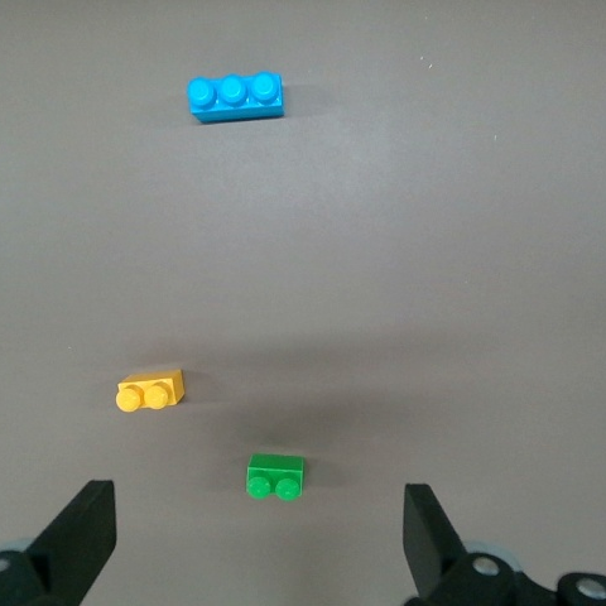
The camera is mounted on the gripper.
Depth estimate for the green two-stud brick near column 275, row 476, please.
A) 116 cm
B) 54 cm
B
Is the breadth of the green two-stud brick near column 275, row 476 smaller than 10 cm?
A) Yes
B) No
A
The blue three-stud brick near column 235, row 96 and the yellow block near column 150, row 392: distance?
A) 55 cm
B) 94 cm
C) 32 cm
C
